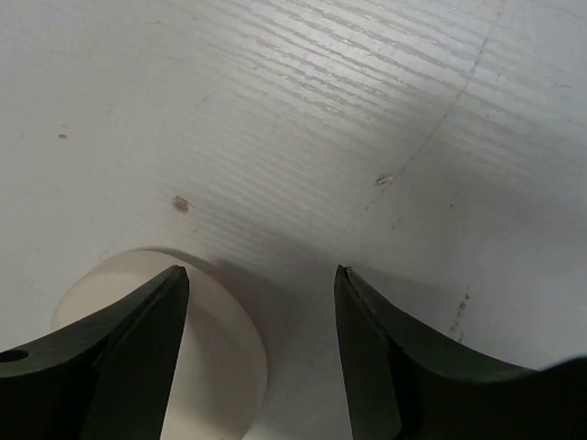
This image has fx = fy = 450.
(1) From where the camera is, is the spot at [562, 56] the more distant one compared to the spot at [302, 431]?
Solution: no
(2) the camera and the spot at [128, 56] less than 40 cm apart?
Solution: yes
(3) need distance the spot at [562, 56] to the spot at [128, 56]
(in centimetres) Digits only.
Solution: 13.9
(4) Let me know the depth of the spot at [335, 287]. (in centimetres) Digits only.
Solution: 15.6
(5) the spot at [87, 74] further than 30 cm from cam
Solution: no
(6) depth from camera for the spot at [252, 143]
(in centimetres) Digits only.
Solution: 15.4
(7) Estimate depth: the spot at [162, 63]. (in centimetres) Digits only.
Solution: 15.6
